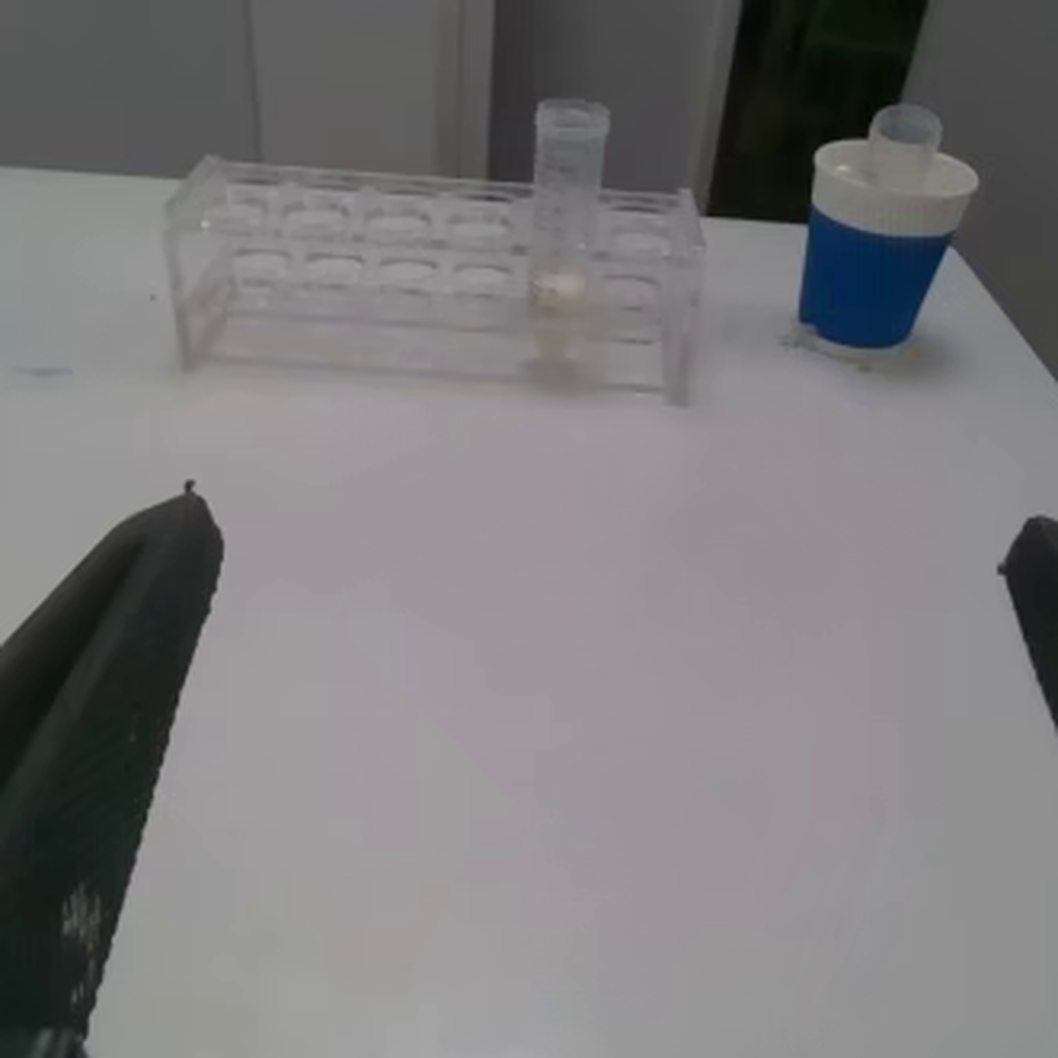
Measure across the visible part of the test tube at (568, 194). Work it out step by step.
Physical size ≈ 8.8 cm
Edges: (561, 309), (574, 99)
Apparent size = √((574 - 561)² + (309 - 99)²) = 210 px
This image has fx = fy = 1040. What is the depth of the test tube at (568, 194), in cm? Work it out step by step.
Distance from the camera = focal length × physical size / apparent size = 1040 × 8.8 / 210 = 43.6 cm
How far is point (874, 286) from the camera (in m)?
0.51
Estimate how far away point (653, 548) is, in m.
0.40
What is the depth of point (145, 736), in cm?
10.2
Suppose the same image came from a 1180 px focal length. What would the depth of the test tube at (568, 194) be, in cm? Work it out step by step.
Distance from the camera = focal length × physical size / apparent size = 1180 × 8.8 / 210 = 49.4 cm
